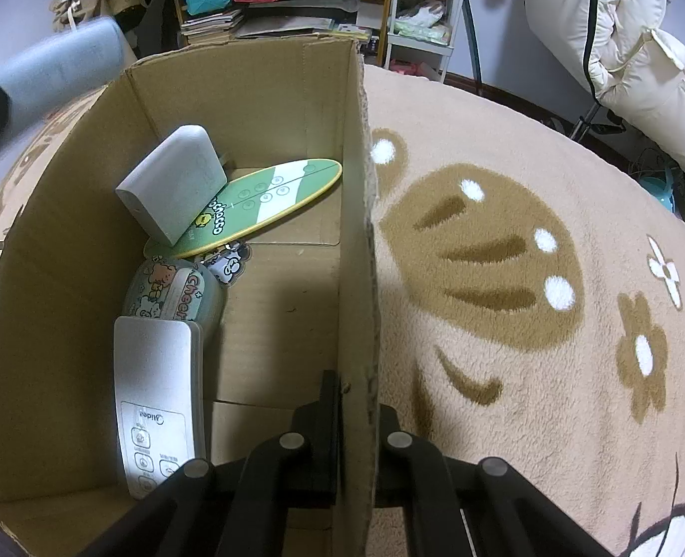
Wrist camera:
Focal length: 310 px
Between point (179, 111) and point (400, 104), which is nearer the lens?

Point (179, 111)

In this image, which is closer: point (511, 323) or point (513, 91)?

Point (511, 323)

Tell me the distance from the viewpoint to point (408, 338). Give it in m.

0.177m

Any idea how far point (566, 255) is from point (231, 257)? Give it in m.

0.258m

